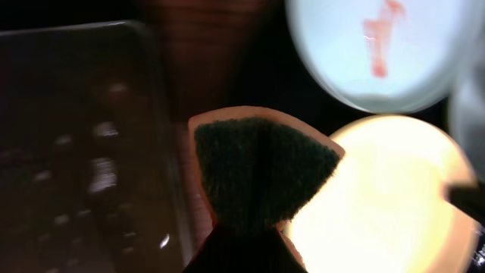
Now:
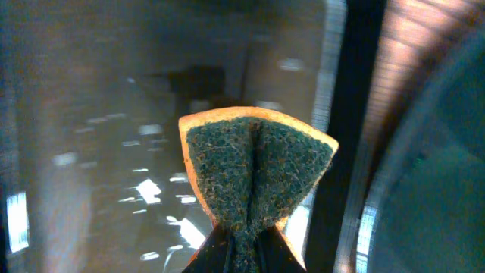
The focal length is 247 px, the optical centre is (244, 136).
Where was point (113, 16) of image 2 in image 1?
out of view
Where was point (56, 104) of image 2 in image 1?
out of view
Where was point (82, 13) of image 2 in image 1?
out of view
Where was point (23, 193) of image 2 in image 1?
out of view
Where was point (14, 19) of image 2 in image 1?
out of view
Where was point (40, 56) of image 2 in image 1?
out of view
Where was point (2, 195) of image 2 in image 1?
out of view
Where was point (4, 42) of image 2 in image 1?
out of view
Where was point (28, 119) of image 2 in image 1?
out of view
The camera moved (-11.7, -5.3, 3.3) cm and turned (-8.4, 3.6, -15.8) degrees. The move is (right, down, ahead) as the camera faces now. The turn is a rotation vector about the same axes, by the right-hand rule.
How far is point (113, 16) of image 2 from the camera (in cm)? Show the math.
In image 1: out of view, so can't triangulate
Depth ≈ 12.2 cm
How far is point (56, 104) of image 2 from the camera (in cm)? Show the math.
In image 1: out of view, so can't triangulate
Depth ≈ 12.6 cm
